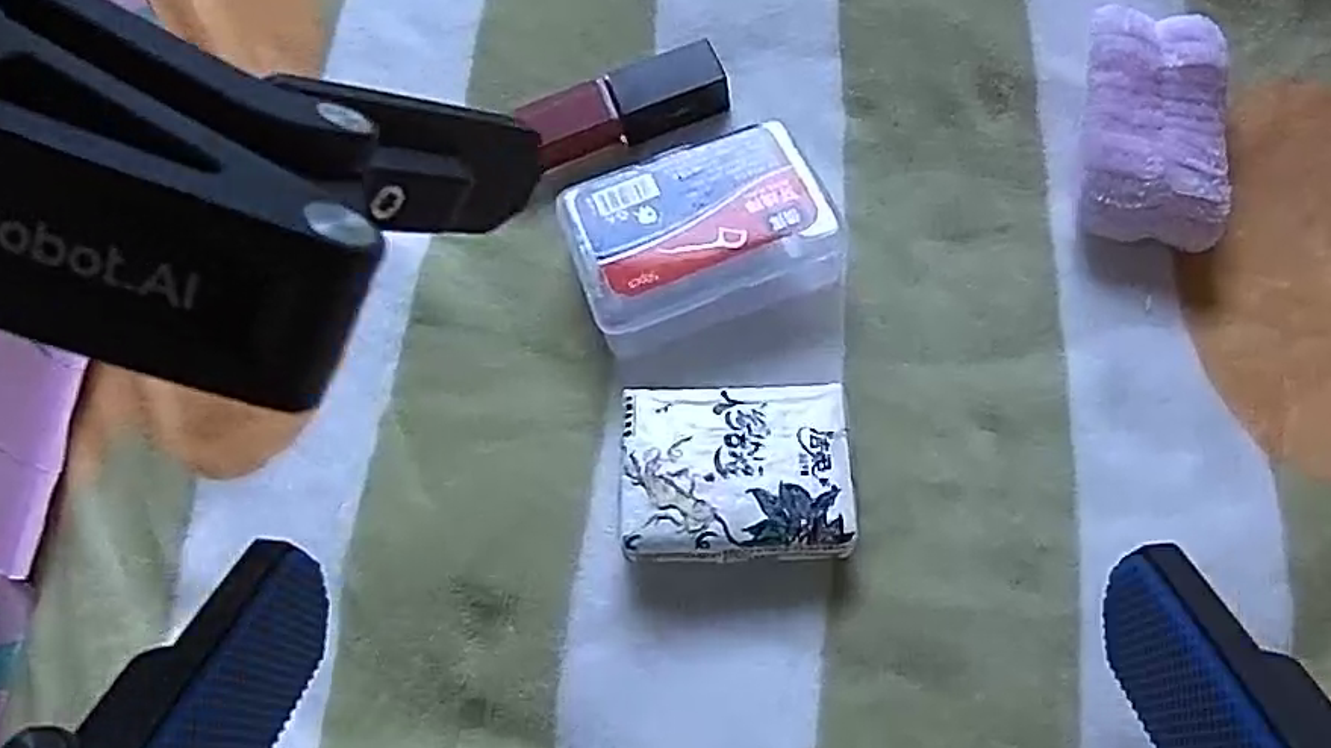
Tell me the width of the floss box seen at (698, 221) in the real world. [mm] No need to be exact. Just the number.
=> 55
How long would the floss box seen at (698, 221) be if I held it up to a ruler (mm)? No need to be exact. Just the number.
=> 78
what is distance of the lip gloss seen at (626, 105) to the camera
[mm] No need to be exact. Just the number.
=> 312
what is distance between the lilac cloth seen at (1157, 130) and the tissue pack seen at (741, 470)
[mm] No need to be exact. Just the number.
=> 169
